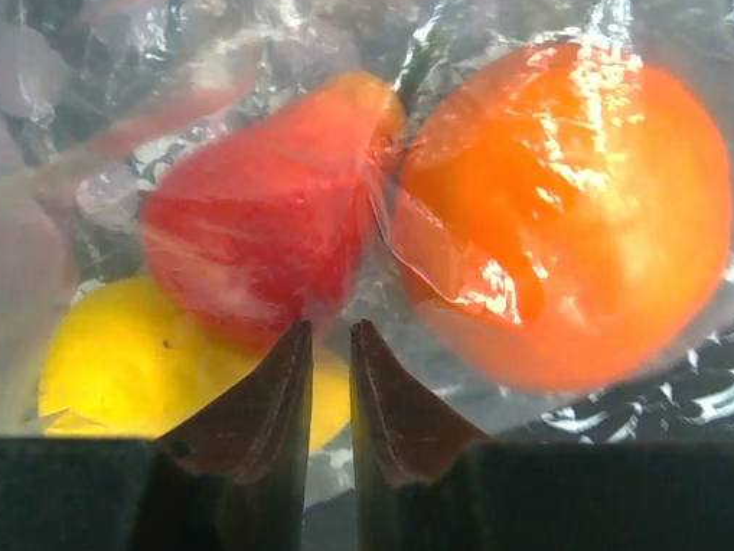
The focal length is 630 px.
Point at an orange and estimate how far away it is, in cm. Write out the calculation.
Position in the image: (563, 218)
Edges: (440, 104), (688, 322)
Apparent size = √((688 − 440)² + (322 − 104)²) = 330 px
Actual size ≈ 7.9 cm
Depth = focal length × actual size ÷ apparent size = 630 × 7.9 ÷ 330 = 15.1 cm
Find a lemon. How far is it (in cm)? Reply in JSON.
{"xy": [139, 367], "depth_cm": 15.8}
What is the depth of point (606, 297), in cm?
14.2
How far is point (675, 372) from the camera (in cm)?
19.6
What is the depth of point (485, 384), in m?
0.205
